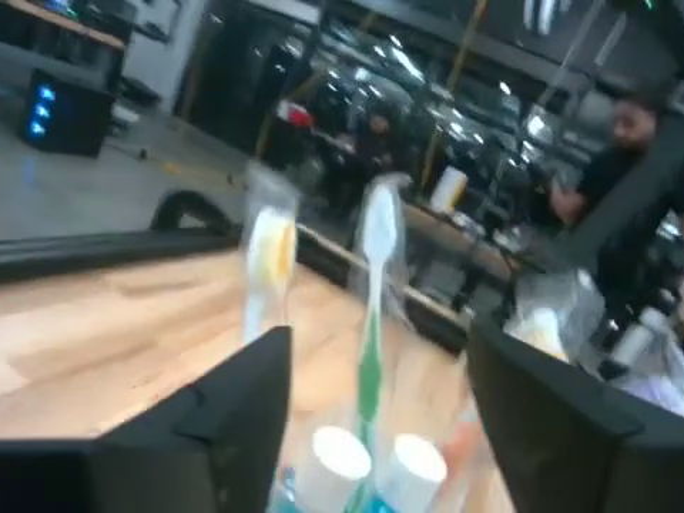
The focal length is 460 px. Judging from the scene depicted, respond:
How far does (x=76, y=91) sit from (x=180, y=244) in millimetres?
3372

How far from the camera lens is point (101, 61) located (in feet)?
11.687

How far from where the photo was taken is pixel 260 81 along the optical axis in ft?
16.253

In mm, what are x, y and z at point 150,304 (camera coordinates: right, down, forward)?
(-158, 40, 380)

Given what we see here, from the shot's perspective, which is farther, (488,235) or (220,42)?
(220,42)

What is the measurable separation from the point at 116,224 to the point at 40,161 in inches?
33.98

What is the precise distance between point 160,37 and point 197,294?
15.765 ft

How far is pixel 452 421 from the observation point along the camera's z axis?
1.408 feet

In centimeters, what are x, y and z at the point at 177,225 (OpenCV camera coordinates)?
(-19.9, -3.7, 55.9)

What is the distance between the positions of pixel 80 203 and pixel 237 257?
2.612 m

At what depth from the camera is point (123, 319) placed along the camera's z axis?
0.343 m

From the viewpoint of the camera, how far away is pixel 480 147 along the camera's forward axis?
461.8 cm

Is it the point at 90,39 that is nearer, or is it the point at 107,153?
the point at 90,39

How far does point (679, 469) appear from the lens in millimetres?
49

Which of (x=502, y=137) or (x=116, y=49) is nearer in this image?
(x=116, y=49)

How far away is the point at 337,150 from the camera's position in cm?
481.5

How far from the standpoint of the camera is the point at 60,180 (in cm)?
291.0
